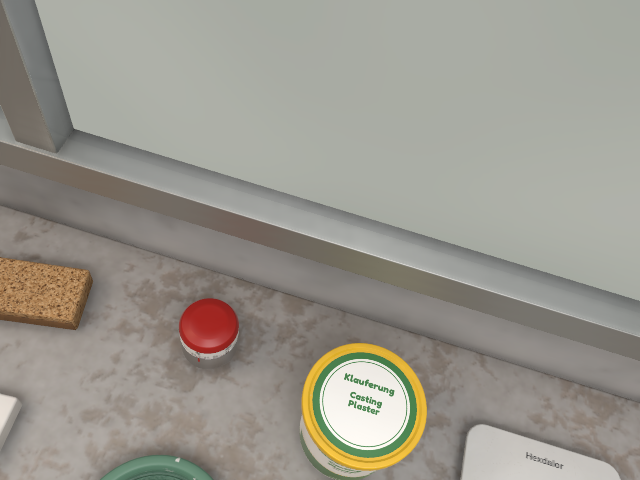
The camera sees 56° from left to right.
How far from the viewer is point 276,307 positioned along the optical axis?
71.2 centimetres

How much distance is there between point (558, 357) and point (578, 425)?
81 millimetres

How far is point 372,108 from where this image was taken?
0.441 meters

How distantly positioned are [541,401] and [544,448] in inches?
2.44

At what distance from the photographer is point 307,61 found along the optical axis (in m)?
0.422

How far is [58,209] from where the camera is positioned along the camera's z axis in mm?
712

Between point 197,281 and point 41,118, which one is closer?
point 41,118

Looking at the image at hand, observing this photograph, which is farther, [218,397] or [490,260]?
[218,397]

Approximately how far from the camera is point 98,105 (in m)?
0.522

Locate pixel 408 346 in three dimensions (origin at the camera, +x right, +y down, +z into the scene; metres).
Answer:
(0.103, 0.124, 0.709)

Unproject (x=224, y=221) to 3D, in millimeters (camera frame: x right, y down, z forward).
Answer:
(-87, -17, 550)

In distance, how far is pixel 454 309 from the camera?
0.658m

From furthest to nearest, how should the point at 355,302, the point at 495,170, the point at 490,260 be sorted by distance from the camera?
1. the point at 355,302
2. the point at 490,260
3. the point at 495,170

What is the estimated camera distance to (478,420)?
0.674 metres

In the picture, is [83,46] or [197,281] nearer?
[83,46]

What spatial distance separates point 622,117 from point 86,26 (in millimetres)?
381

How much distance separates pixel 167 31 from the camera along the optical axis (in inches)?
17.06

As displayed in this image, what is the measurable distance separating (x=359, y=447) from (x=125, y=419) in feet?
0.825

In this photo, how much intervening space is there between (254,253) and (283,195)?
0.140 metres

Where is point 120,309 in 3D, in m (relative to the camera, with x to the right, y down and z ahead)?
(-0.225, 0.078, 0.685)

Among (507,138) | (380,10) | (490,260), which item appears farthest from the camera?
(490,260)

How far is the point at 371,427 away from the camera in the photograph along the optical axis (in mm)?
543

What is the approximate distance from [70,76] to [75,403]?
331mm
